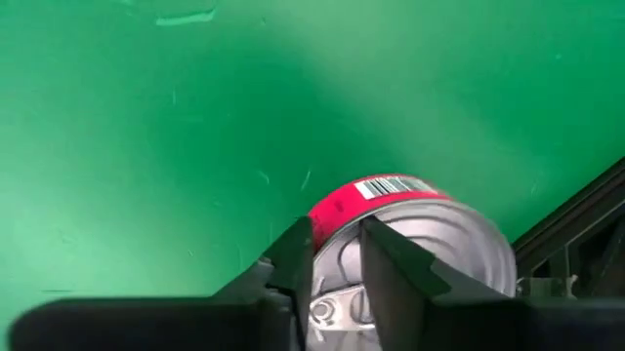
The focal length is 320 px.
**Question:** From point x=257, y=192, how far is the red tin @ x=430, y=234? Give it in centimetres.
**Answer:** 6.9 cm

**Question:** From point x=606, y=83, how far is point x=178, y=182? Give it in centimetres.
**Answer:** 18.0 cm

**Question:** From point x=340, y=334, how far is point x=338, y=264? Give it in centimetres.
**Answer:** 3.0 cm

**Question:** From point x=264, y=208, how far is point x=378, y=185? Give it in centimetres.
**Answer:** 5.3 cm

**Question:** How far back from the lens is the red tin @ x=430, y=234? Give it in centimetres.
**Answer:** 10.2 cm

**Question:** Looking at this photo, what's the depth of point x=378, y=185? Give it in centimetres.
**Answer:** 10.5 cm

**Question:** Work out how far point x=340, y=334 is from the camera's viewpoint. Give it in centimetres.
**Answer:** 11.4 cm

